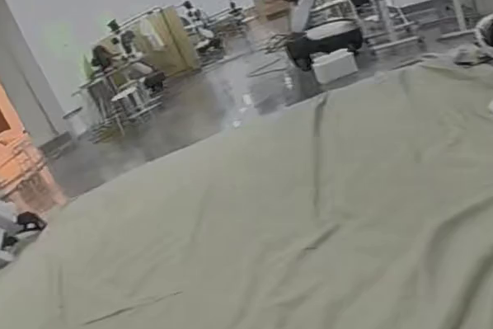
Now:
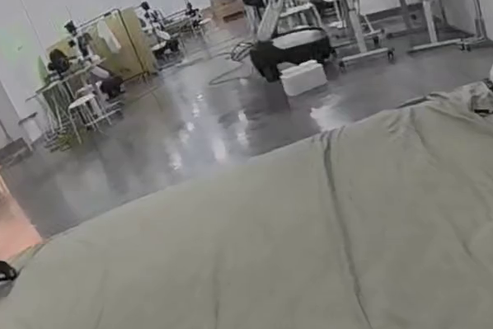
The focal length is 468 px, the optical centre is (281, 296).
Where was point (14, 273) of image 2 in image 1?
[43, 224]
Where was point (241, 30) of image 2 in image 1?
[283, 26]
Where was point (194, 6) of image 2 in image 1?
[238, 5]
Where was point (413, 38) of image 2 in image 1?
[444, 27]
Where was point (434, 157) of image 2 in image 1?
[412, 100]
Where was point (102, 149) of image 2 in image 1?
[144, 140]
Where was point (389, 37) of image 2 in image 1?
[421, 27]
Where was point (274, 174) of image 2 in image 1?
[272, 126]
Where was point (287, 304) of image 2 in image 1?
[256, 212]
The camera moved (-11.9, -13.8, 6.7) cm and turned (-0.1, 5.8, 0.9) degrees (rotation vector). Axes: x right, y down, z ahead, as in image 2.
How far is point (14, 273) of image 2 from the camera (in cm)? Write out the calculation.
In image 1: (43, 224)
Lens distortion: too large to triangulate
Depth ≈ 109.0 cm
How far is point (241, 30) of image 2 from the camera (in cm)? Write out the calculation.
In image 1: (283, 26)
Lens distortion: too large to triangulate
Depth ≈ 591.5 cm
